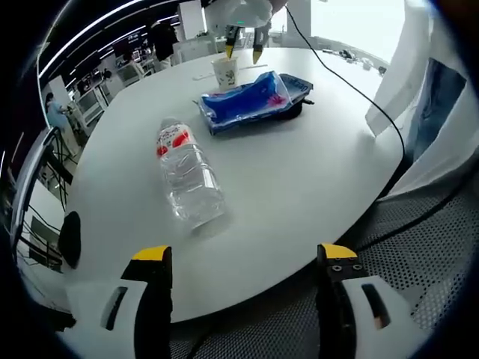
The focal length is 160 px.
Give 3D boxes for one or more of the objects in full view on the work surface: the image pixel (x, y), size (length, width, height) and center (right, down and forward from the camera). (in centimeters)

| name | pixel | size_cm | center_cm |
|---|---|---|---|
| clear plastic bottle | [194, 195] | [14.2, 4.9, 5.6] | [-6.5, -2.0, 17.8] |

